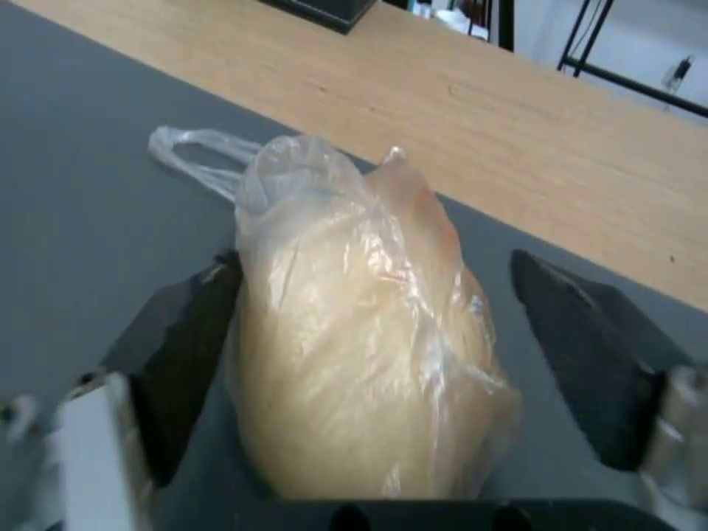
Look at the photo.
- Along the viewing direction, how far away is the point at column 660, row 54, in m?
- 2.139m.
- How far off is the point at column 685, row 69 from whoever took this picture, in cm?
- 212.4cm.
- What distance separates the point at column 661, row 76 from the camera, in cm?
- 218.8cm.
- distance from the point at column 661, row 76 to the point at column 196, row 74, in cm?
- 290.8cm.
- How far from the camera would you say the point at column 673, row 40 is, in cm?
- 209.0cm.
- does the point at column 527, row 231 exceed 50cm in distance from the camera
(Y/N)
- N.
